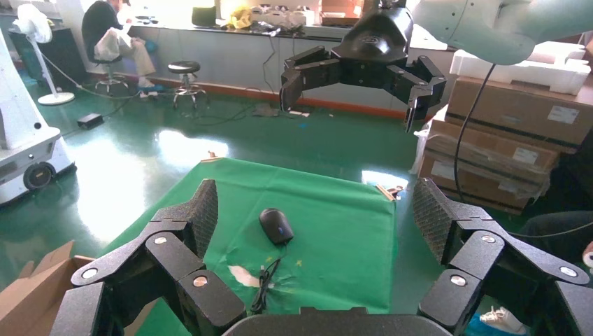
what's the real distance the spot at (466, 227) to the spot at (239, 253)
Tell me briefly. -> I'd say 0.588 m.
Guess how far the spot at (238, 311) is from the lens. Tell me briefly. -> Roughly 0.076 m from the viewpoint.
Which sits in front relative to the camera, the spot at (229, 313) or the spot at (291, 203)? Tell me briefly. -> The spot at (229, 313) is the nearer one.
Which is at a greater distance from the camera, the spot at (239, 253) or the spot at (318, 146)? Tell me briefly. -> The spot at (318, 146), it's more distant.
